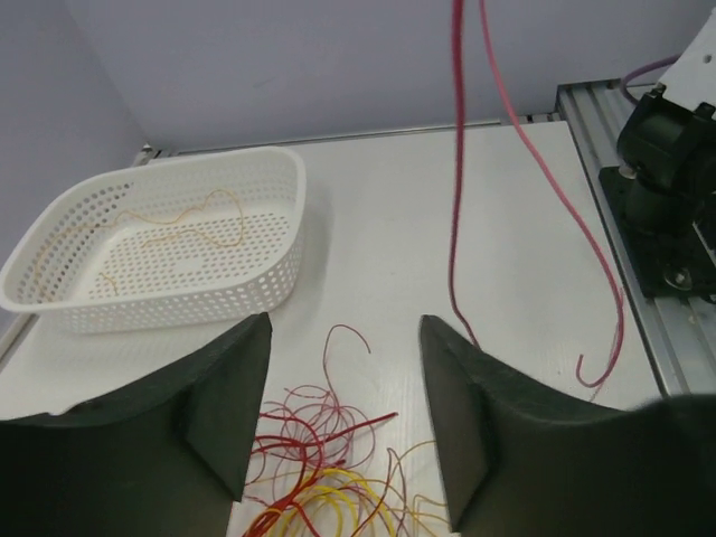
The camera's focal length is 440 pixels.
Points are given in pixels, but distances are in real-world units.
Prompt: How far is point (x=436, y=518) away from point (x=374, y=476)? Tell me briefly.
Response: Point (x=436, y=518) and point (x=374, y=476) are 5.9 centimeters apart.

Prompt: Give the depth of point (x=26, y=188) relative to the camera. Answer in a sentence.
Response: As far as I can tell, point (x=26, y=188) is 59.6 centimeters from the camera.

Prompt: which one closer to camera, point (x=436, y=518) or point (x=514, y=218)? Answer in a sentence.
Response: In the depth comparison of point (x=436, y=518) and point (x=514, y=218), the closer one is point (x=436, y=518).

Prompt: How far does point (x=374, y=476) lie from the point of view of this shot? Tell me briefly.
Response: The camera is separated from point (x=374, y=476) by 36.4 centimeters.

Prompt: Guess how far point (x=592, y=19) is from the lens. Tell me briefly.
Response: Point (x=592, y=19) has a depth from the camera of 60.7 centimeters.

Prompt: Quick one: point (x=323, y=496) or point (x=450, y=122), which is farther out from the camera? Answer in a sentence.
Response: Comparing how far point (x=450, y=122) and point (x=323, y=496) are from the camera, the farther is point (x=450, y=122).

